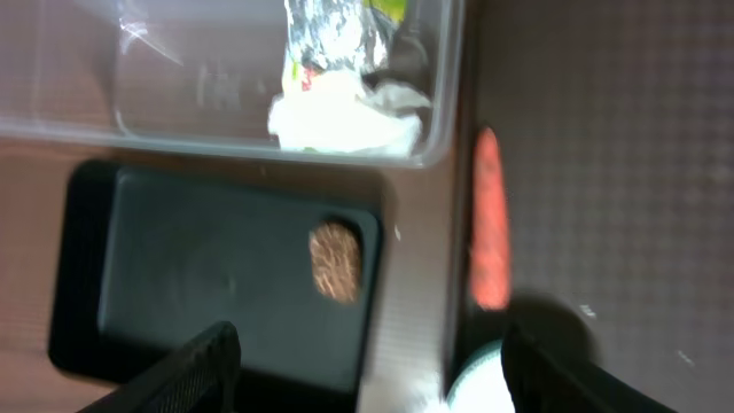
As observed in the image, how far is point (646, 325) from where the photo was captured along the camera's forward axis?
0.921 ft

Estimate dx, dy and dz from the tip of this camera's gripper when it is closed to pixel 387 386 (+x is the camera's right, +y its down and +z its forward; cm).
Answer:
(1.5, 11.7, 21.7)

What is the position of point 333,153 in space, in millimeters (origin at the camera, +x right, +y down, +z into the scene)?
(-29, -43, 300)

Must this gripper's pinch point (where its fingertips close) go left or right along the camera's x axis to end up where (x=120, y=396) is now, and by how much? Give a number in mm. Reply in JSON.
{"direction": "left", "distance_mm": 38}

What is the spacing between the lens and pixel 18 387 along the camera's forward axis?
1.184 ft

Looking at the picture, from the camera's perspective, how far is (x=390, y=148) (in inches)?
11.46

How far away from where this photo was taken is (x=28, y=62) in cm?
34.8

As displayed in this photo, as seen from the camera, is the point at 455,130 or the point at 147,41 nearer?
the point at 455,130

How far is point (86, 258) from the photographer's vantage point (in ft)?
1.07

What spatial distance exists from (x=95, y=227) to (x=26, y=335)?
143 millimetres

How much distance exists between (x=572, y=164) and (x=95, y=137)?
0.42m

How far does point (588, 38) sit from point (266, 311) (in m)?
0.34

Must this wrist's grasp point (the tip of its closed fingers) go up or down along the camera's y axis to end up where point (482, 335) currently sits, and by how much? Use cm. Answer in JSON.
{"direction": "down", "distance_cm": 7.0}

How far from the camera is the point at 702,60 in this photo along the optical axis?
0.27 meters

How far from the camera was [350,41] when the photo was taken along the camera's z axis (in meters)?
0.24

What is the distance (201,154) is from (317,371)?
21.5 centimetres

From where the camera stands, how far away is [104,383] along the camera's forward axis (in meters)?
0.31

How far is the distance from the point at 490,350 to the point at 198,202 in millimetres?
278

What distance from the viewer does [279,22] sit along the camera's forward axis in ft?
1.03

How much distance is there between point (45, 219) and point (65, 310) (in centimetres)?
10.1

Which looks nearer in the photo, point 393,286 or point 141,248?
point 393,286

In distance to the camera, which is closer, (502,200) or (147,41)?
(502,200)

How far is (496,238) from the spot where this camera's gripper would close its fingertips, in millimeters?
203

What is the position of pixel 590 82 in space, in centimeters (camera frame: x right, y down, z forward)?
(17.0, -9.6, 28.5)

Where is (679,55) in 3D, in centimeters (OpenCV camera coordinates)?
(23.2, -11.3, 27.6)
